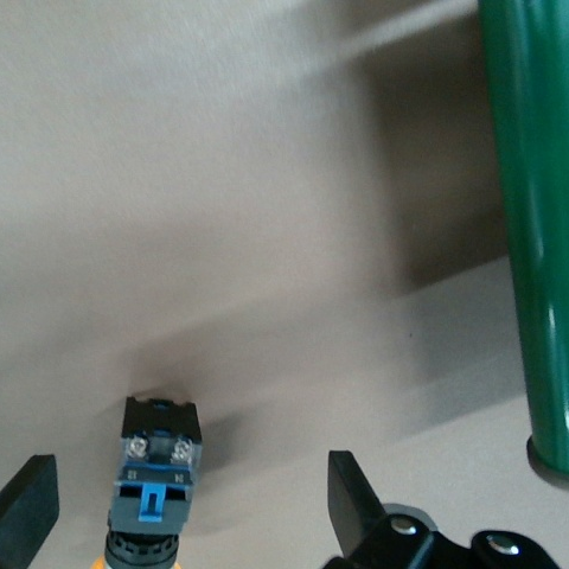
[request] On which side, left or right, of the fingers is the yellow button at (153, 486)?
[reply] For the yellow button at (153, 486), it's left.
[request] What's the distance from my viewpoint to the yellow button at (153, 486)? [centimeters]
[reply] Approximately 16.5 cm.
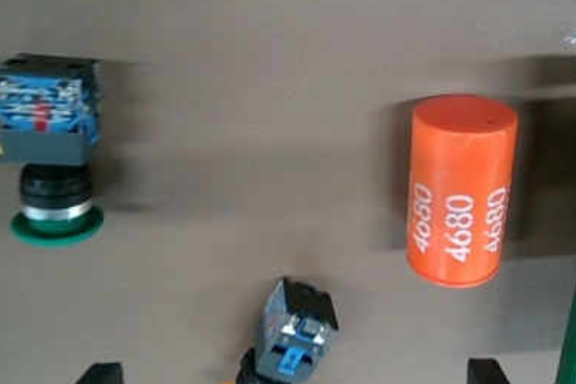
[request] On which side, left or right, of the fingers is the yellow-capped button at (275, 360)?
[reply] For the yellow-capped button at (275, 360), it's left.
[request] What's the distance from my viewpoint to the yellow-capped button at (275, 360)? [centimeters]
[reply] Approximately 29.2 cm.
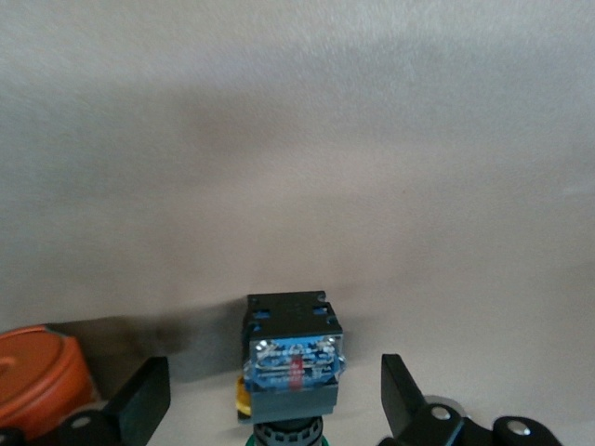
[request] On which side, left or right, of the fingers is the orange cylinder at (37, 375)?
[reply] For the orange cylinder at (37, 375), it's left.
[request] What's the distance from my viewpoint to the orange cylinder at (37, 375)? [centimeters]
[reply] Approximately 11.4 cm.
